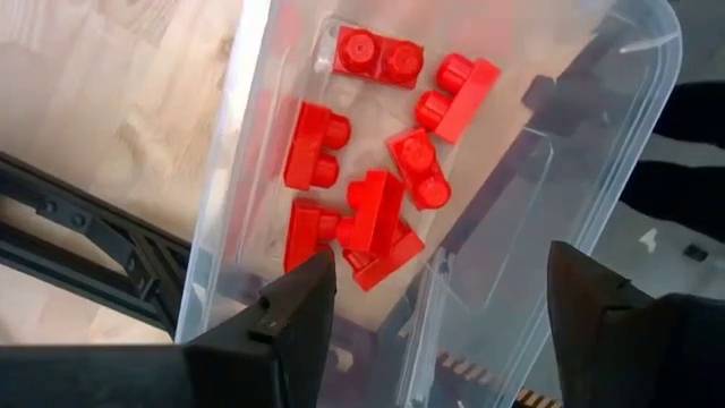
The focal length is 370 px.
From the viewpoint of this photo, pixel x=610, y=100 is 0.181 m away.
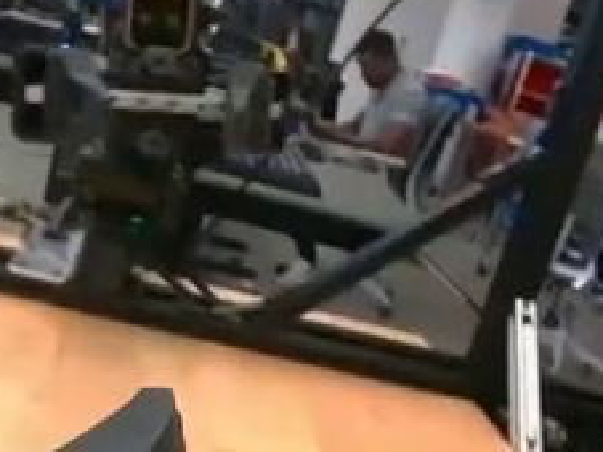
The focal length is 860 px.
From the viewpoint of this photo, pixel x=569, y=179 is 0.773 m away.
